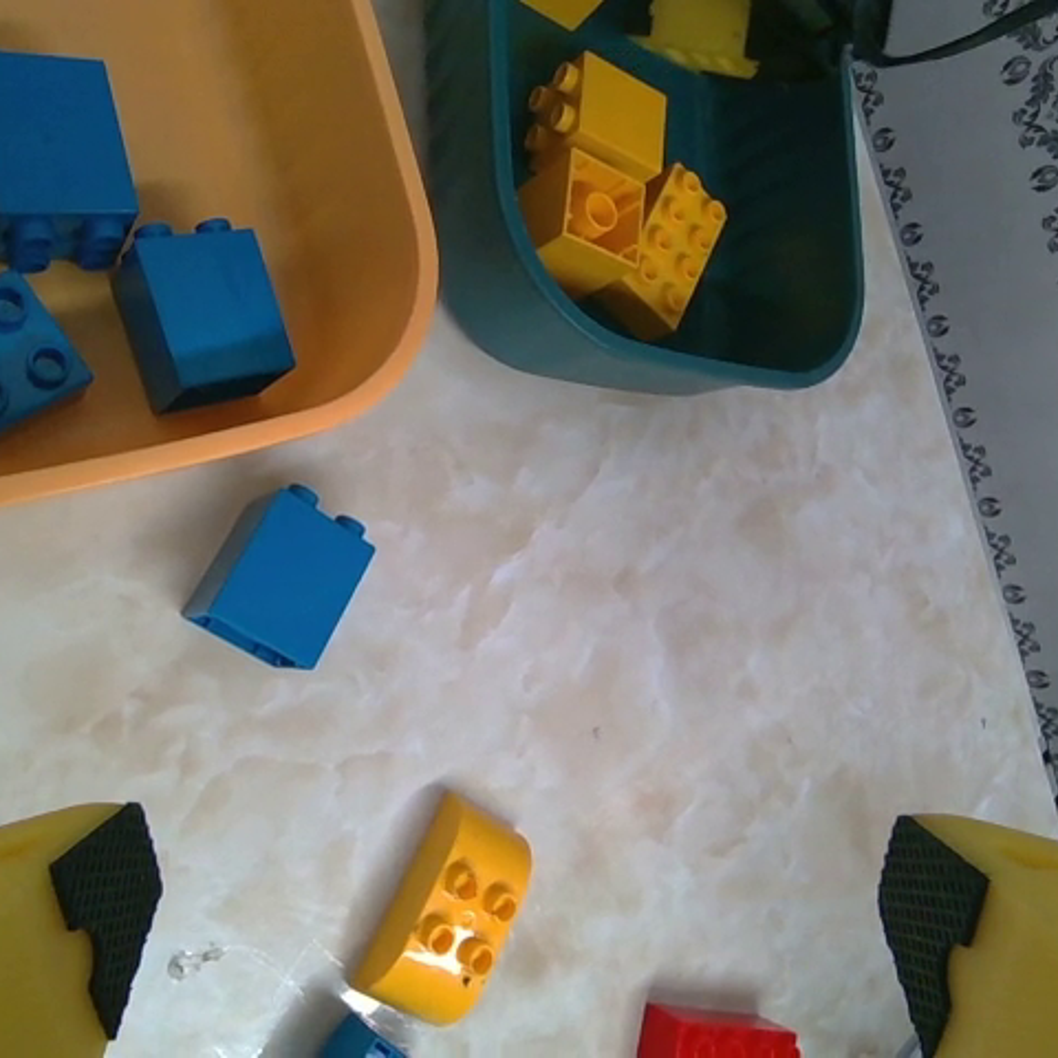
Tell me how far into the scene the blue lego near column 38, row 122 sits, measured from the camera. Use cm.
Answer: It's roughly 20.2 cm from the lens.
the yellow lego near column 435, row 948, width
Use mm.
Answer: 36 mm, roughly.
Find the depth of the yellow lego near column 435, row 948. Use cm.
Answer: The yellow lego near column 435, row 948 sits about 25.2 cm away.
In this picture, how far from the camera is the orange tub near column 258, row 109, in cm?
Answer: Roughly 25.6 cm.
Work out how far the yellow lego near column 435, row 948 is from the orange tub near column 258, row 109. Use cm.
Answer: It comes to 25.3 cm.
